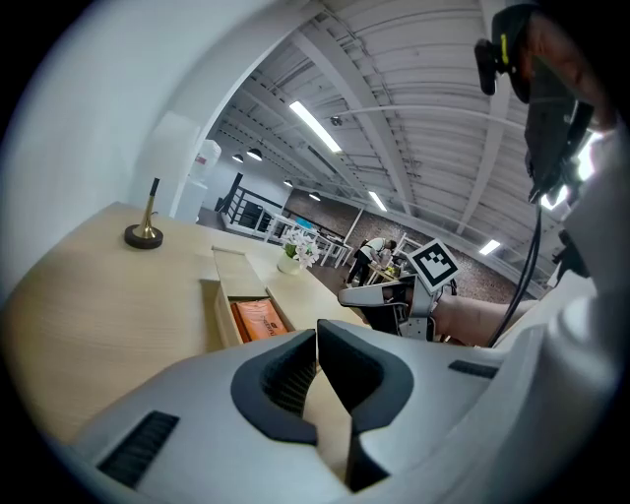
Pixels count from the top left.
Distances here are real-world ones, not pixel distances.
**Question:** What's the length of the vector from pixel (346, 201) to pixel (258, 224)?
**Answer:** roughly 10.4 feet

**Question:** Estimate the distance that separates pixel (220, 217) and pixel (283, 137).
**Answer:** roughly 9.6 feet

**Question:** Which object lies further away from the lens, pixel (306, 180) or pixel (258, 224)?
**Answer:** pixel (306, 180)

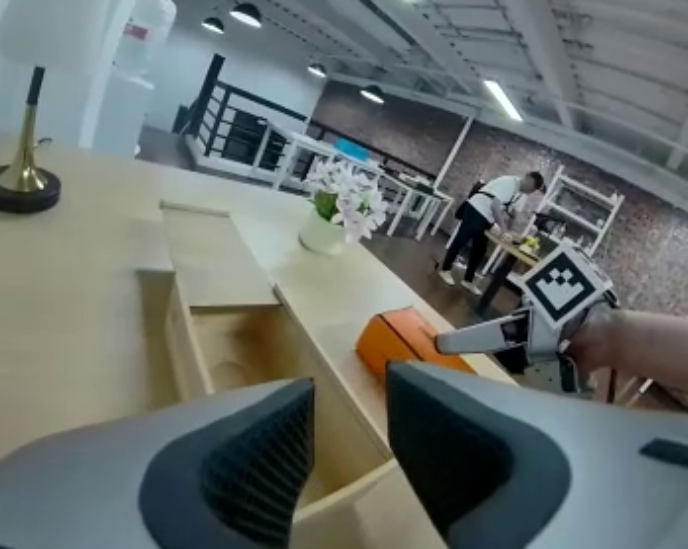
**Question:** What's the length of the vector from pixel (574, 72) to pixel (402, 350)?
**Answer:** roughly 13.2 feet

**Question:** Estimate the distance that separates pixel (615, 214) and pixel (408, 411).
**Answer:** roughly 15.3 feet

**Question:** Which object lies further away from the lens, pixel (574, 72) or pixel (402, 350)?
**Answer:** pixel (574, 72)

